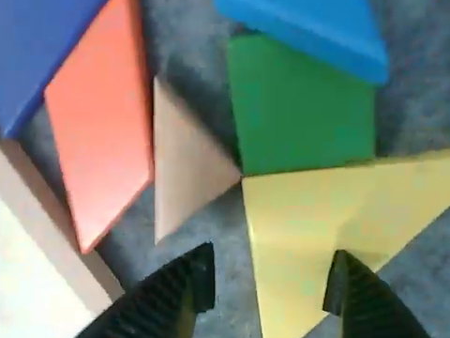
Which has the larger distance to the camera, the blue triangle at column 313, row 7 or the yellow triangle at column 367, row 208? yellow triangle
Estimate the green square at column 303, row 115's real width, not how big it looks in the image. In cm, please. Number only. 3.4
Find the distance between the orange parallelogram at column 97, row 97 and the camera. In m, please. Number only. 0.108
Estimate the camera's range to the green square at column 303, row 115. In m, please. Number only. 0.104
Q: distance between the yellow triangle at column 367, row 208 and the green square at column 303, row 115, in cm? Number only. 3.1
